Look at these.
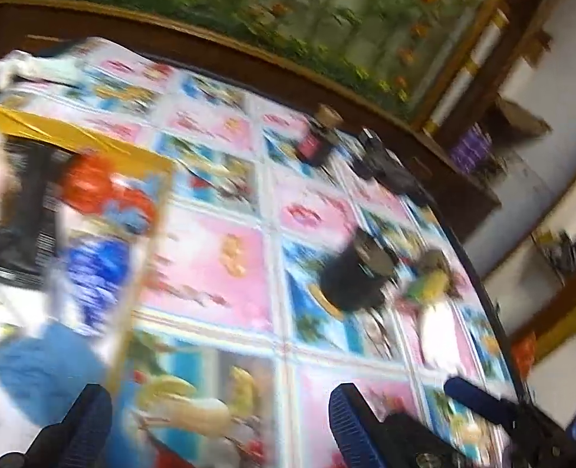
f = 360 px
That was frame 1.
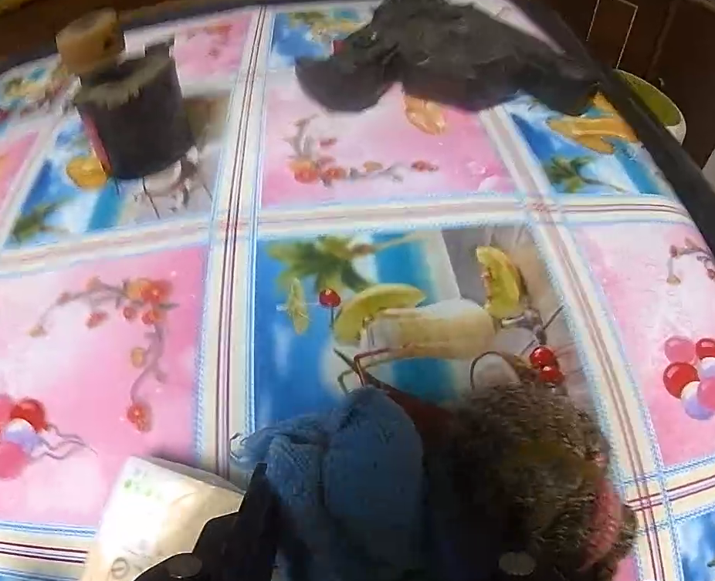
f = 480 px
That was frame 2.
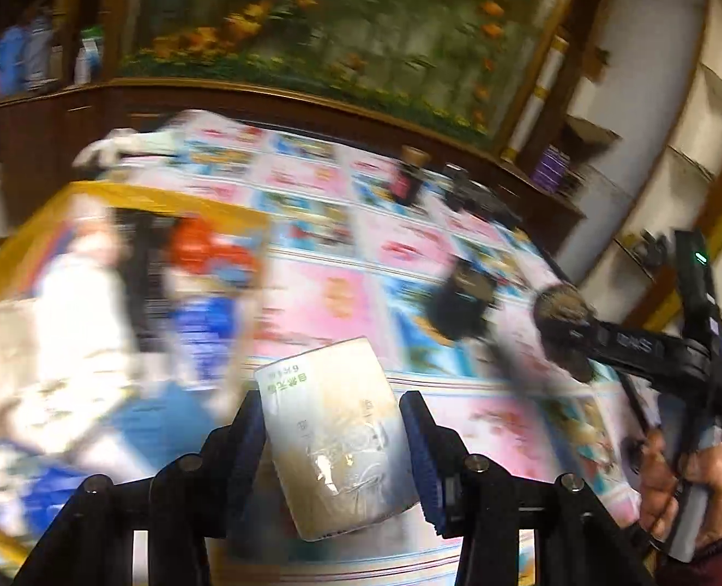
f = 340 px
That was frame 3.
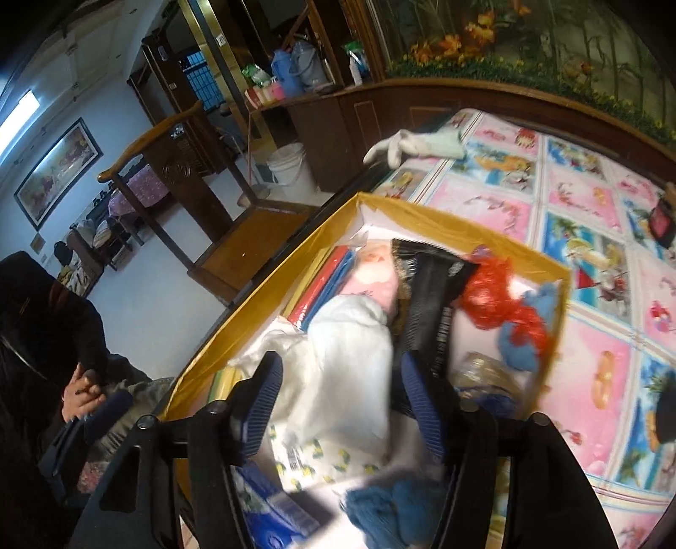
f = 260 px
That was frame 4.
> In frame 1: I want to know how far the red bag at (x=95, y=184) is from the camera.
Around 25.9 cm.
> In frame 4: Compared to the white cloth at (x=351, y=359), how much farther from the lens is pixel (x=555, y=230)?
Around 6.2 cm.
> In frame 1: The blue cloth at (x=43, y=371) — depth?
Around 13.0 cm.
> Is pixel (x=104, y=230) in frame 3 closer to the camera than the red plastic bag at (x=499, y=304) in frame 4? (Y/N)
N.
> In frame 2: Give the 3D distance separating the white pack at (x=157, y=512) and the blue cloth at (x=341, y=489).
Around 6.1 cm.
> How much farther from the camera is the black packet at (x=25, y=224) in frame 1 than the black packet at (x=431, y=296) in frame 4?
3.8 cm.
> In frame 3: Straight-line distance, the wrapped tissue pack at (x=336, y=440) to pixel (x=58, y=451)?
Around 15.1 cm.
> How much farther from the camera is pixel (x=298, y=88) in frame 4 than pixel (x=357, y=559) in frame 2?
106.0 cm.
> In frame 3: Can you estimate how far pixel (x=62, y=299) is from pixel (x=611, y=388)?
Around 60.9 cm.
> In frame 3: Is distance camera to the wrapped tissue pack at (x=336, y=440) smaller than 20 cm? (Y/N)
Y.
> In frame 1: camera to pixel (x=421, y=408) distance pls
Around 30.0 cm.
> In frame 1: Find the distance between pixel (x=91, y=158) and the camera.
Around 26.7 cm.
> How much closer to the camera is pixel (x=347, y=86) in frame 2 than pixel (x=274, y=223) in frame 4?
55.8 cm.
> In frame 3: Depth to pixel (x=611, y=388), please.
Around 37.0 cm.
